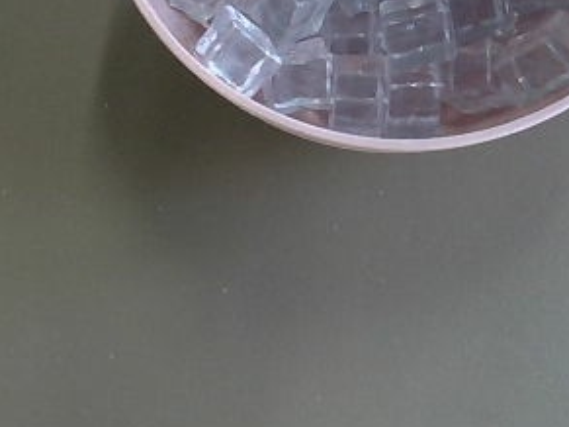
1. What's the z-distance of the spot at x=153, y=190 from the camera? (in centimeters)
roughly 38 centimeters
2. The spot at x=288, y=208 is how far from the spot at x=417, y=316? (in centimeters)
roughly 7 centimeters
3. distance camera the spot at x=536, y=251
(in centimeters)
roughly 37 centimeters
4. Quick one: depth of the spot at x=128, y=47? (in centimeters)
roughly 39 centimeters
